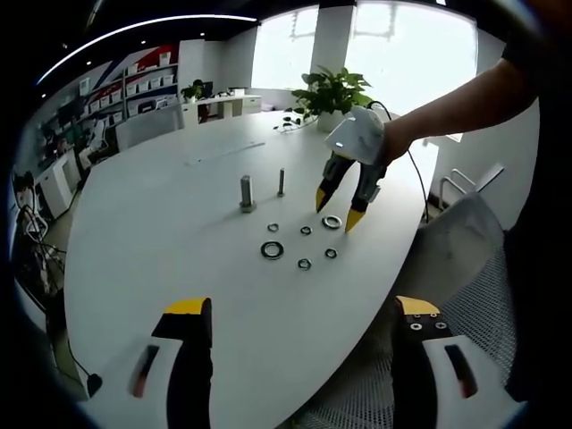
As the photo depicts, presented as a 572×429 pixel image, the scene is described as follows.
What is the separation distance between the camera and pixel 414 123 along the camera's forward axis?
9.23 inches

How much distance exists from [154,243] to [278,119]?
1.019 metres

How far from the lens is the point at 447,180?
1.002 metres

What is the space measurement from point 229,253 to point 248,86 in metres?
4.276

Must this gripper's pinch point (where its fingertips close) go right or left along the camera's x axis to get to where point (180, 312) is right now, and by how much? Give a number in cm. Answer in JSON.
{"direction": "left", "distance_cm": 6.7}

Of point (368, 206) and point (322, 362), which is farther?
point (368, 206)

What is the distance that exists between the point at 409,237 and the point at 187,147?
776 millimetres

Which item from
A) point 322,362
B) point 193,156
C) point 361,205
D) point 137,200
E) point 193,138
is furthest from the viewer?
point 193,138

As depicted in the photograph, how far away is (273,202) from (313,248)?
13.5 centimetres

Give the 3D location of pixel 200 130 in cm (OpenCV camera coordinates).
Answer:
(-49.0, -45.6, 80.1)

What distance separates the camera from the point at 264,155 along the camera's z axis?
558 mm

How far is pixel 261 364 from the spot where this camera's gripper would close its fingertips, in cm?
11.1

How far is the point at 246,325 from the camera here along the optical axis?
7.40 inches

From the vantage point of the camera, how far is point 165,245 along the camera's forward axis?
10.16 inches

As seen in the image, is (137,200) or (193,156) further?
(193,156)

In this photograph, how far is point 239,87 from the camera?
3.339 m

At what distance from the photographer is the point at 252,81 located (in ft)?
10.337

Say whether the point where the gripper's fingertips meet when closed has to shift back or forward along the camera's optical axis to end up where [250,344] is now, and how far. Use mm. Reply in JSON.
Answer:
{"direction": "forward", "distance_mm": 56}

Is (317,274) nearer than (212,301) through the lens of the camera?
No

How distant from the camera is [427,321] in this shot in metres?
0.071

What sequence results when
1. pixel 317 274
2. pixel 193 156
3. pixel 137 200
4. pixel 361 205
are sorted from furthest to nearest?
pixel 193 156 → pixel 137 200 → pixel 361 205 → pixel 317 274

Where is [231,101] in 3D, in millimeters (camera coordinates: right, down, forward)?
(-967, -1765, 2320)

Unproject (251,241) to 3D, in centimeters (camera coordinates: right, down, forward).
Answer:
(-7.0, 3.5, 28.9)

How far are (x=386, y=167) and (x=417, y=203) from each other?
0.258m

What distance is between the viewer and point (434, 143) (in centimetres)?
172.0

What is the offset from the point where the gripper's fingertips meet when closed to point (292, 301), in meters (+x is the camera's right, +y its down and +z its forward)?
(-0.008, 0.044, 0.104)

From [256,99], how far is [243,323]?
10.069ft
